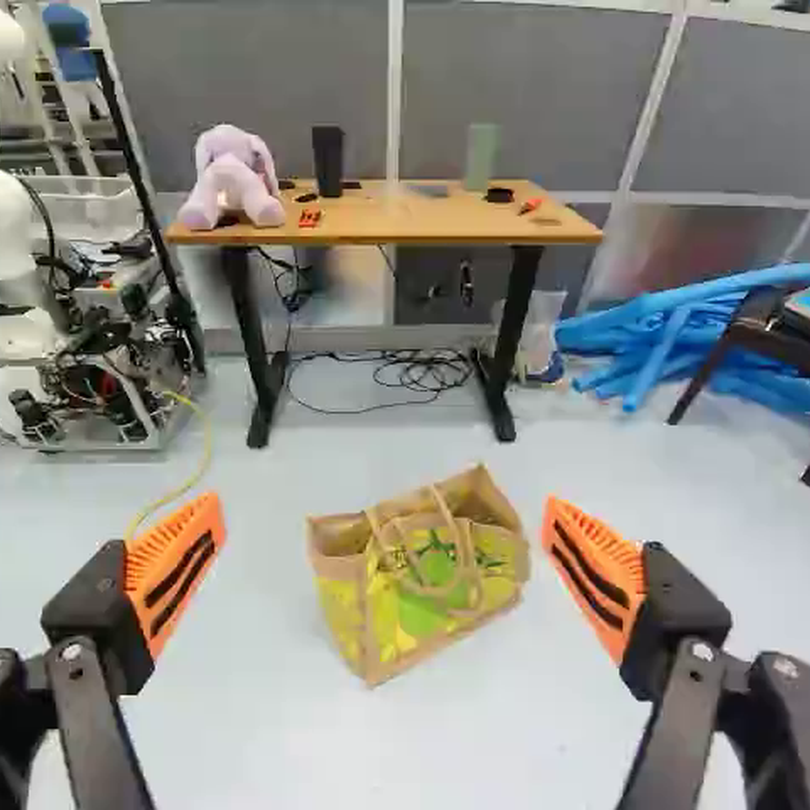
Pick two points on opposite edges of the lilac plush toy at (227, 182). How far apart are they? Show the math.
Physical size ≈ 22.8 cm
Edge pixels: (224, 123), (229, 214)
Size in the image = √((229 - 224)² + (214 - 123)²) = 91 px
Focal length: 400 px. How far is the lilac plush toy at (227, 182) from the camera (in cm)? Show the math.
Distance = focal length · physical size / size in the image = 400 · 22.8 / 91 = 100.2 cm
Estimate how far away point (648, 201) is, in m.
1.487
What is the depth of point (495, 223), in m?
1.015
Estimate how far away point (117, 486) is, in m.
1.273
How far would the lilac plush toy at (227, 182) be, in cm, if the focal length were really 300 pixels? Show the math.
Distance = focal length · physical size / size in the image = 300 · 22.8 / 91 = 75.2 cm
